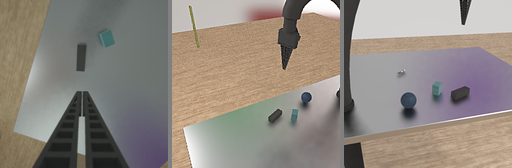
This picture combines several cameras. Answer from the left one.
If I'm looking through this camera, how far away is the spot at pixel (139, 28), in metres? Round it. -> 0.41 metres
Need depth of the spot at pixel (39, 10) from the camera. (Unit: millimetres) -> 1172 millimetres
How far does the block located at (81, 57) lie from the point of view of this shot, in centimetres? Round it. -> 42 centimetres
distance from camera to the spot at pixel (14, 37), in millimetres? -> 1278 millimetres
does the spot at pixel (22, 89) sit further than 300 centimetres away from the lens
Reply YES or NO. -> NO
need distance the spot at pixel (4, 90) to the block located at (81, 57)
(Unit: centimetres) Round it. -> 153 centimetres
